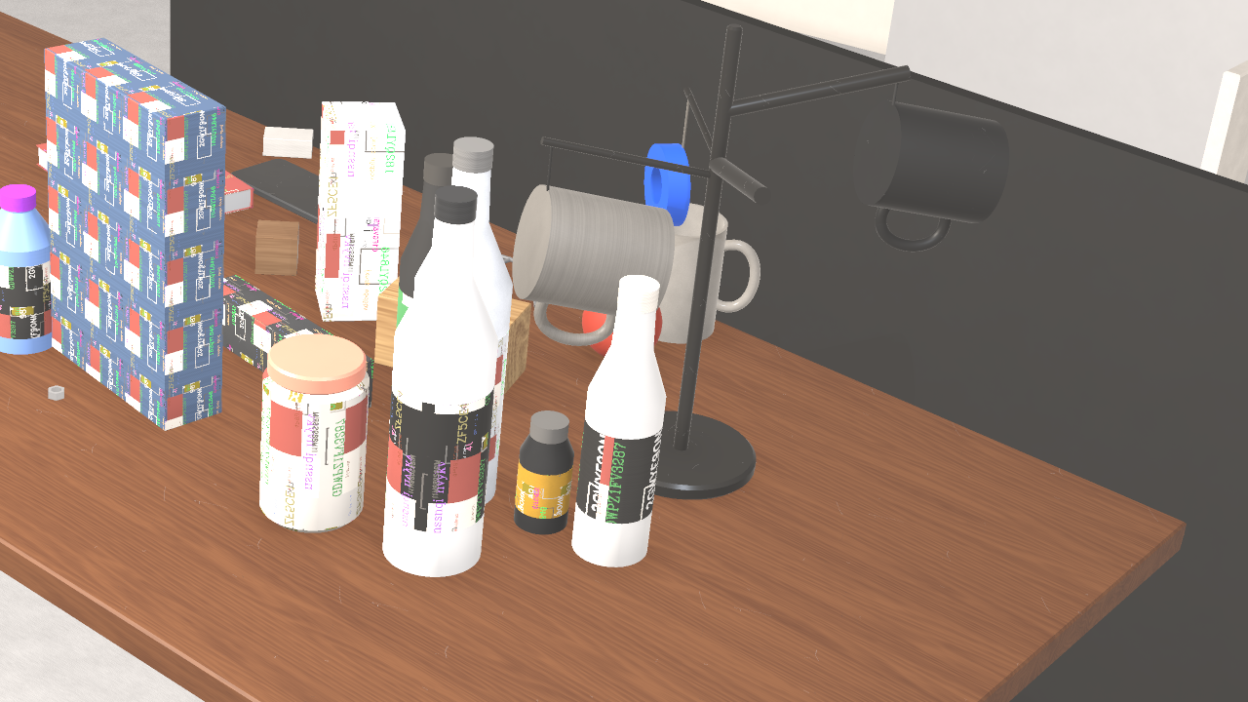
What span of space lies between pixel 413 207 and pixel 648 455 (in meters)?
0.686

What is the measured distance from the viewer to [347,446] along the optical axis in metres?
1.627

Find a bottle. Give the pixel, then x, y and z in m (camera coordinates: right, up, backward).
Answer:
(622, 436), at (-0.001, -0.064, -1.602)

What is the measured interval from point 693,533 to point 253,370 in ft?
1.434

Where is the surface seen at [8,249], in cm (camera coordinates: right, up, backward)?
(-52.4, 8.7, -181.4)

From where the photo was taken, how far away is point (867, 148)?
5.689 ft

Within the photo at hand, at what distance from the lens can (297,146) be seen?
2.297 metres

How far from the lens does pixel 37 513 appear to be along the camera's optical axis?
5.388ft

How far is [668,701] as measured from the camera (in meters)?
1.511

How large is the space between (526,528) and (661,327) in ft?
1.084

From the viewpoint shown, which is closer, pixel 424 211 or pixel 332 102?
pixel 424 211

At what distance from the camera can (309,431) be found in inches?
63.26

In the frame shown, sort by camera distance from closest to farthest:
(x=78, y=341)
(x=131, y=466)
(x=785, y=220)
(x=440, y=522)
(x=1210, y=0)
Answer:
(x=440, y=522)
(x=131, y=466)
(x=78, y=341)
(x=785, y=220)
(x=1210, y=0)

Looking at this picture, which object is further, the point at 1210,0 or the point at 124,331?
the point at 1210,0

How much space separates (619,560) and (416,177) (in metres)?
1.188

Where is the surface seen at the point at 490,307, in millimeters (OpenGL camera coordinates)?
(-102, 33, -1628)

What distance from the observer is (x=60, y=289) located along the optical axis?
6.027 feet

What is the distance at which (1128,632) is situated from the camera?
2288 mm

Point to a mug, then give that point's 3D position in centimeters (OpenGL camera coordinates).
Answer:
(587, 254), at (-2.8, 7.4, -164.5)
